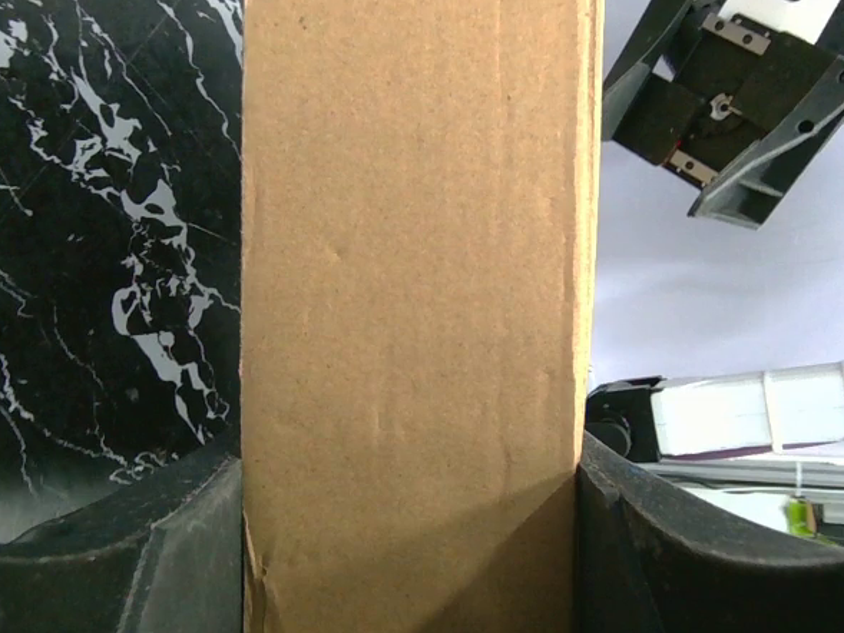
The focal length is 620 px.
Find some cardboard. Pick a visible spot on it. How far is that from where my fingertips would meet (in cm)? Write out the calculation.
Where the fingertips would meet: at (413, 415), depth ≈ 14.9 cm
Cardboard: at (423, 92), depth ≈ 9.9 cm
Ahead = object depth − fingertip depth = 9.9 − 14.9 = -5.0 cm
Right of the fingertips ≈ 0.2 cm
Down from the fingertips ≈ -5.8 cm
Total distance = √(ahead² + right² + down²) = √((-5.0)² + 0.2² + (-5.8)²) = 7.7 cm
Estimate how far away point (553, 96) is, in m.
0.10
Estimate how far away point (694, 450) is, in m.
0.50
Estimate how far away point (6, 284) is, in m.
0.23
